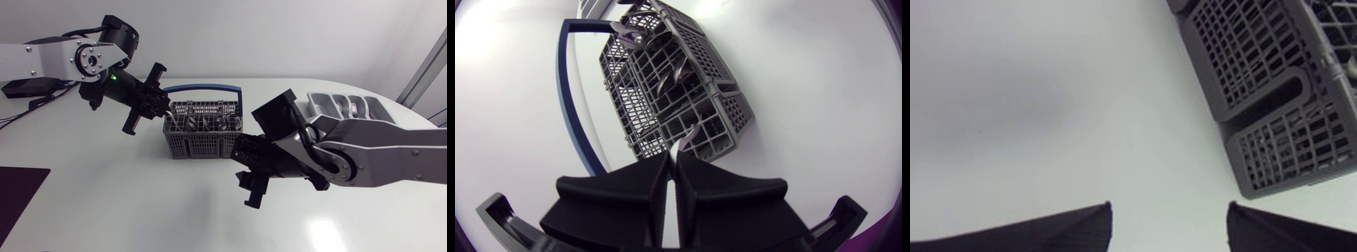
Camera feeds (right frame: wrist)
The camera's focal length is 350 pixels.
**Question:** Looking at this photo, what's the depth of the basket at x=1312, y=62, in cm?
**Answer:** 16.7 cm.

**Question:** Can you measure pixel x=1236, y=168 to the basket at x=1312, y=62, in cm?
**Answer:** 10.7 cm.

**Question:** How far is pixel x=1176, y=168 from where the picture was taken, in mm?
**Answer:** 239 mm.

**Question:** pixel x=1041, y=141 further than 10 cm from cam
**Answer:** Yes.

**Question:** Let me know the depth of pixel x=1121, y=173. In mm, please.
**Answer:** 227 mm.

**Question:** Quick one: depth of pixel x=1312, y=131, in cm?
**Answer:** 17.7 cm.

